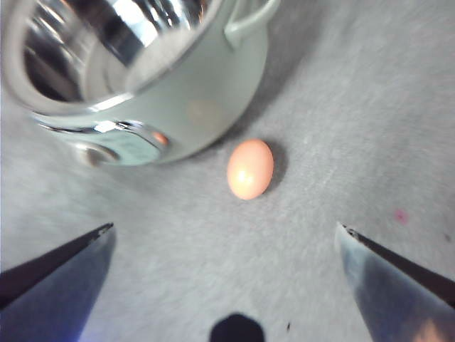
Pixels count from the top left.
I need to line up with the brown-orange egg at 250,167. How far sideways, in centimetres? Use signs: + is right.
1.6
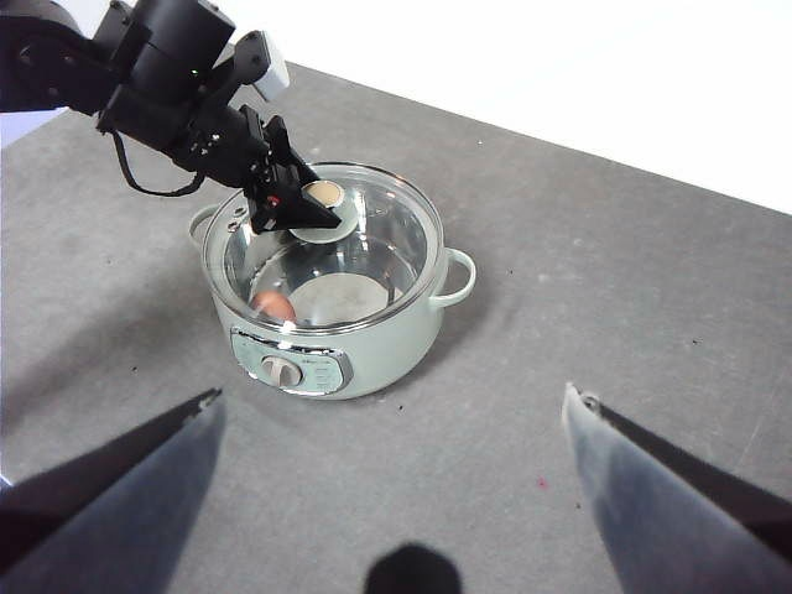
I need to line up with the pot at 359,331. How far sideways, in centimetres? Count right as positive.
-4.0
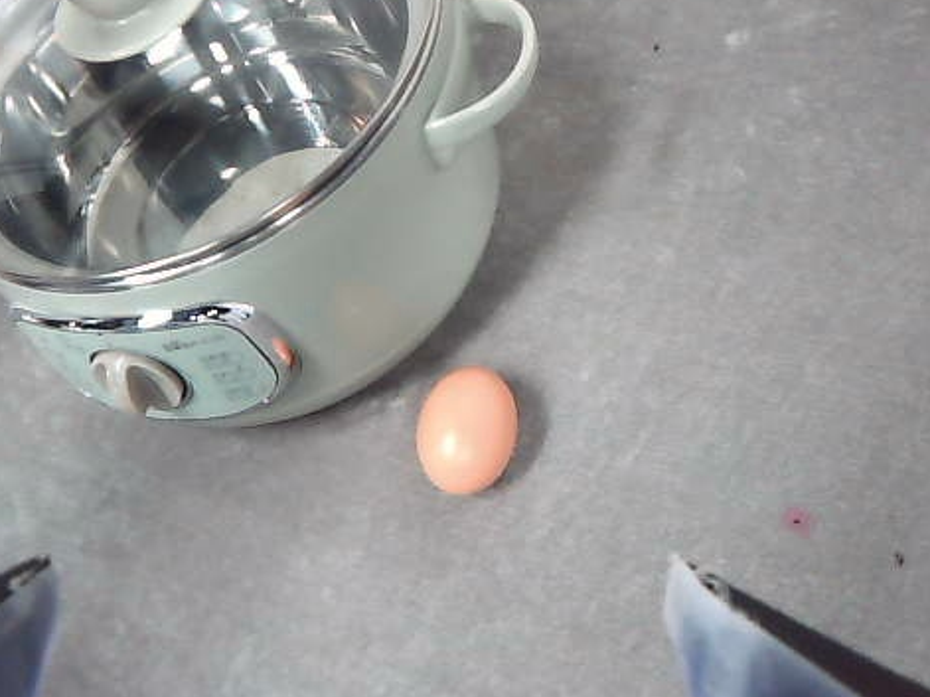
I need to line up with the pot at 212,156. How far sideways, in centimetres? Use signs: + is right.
-9.3
